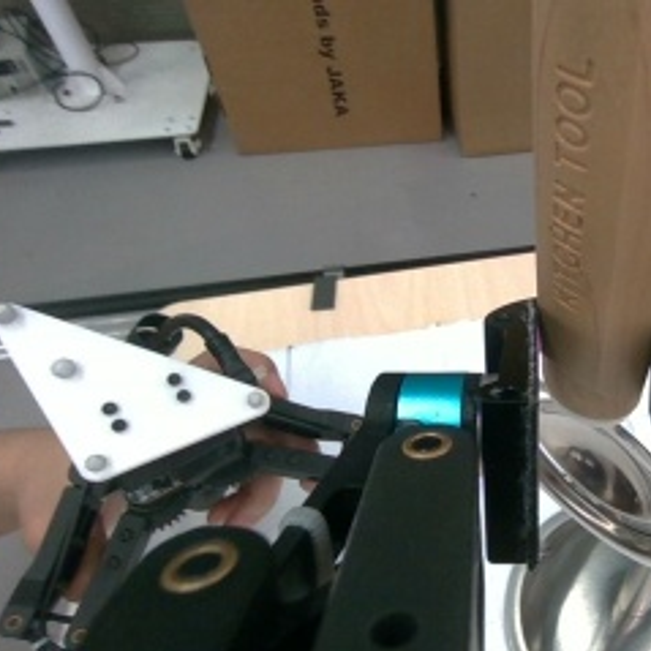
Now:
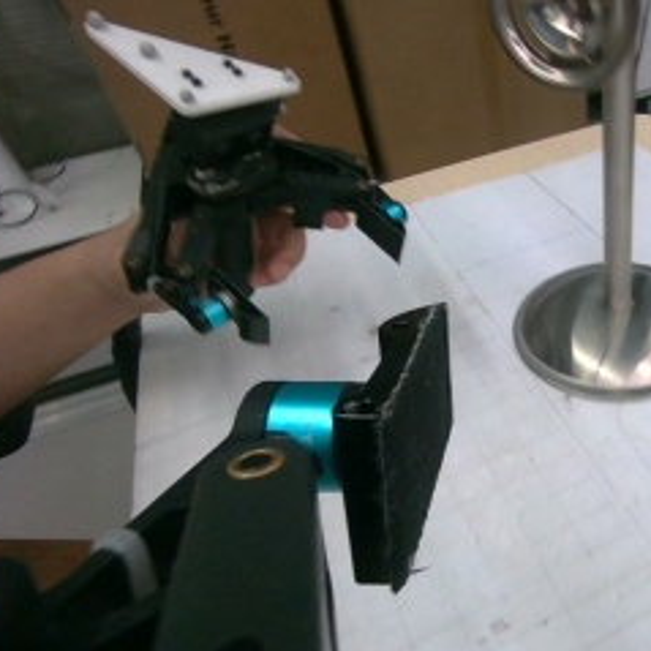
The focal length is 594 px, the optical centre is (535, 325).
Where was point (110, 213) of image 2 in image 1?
[171, 117]
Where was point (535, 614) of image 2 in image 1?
out of view
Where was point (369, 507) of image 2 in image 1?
on the gripper
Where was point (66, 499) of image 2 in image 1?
hidden
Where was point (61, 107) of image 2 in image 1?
out of view
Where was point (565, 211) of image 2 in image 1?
hidden
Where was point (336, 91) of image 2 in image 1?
[419, 36]
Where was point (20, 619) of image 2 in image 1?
on the gripper
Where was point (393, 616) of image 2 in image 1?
out of view
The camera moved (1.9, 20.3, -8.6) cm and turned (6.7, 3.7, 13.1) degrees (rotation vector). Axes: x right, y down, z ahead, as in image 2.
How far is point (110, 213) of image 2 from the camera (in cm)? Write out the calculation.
Match in image 1: (171, 117)
Lens distortion: small
Corrected for the turn = (171, 117) rotated by (-6.7, -3.7, -13.1) degrees = (95, 277)
Parallax in y = 277 − 213 = 64 px
Pixels from centre = 277 − 325 = -48 px
Depth = (focal length × move down − pixels from centre × move ahead) / parallax = (594 × 20.3 − (-48) × (-8.6)) / 64 = (12058.2 − 412.8) / 64 = 11645.4 / 64 = 182.0 cm
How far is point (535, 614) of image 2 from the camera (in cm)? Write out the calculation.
Match in image 1: out of view, so can't triangulate
Estimated depth ≈ 27.5 cm
